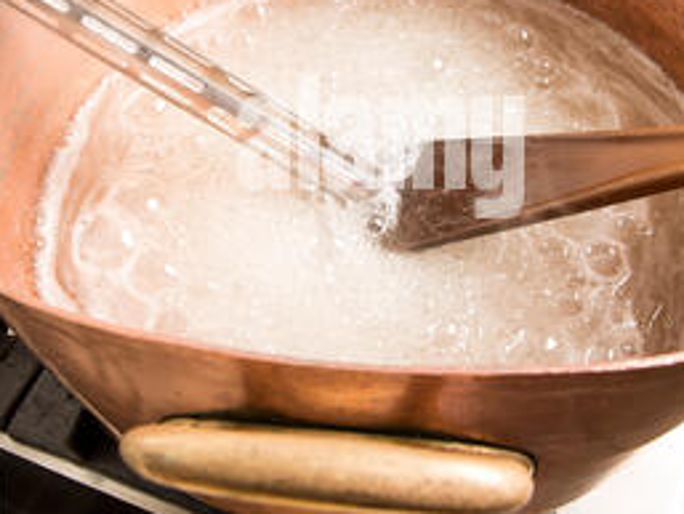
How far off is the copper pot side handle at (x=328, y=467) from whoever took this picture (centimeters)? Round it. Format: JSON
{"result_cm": 36}

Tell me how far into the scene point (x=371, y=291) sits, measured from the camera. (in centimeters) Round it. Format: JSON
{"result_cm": 54}

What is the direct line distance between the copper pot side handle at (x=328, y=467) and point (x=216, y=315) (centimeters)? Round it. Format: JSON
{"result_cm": 19}

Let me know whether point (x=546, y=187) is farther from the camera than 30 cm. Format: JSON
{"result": true}

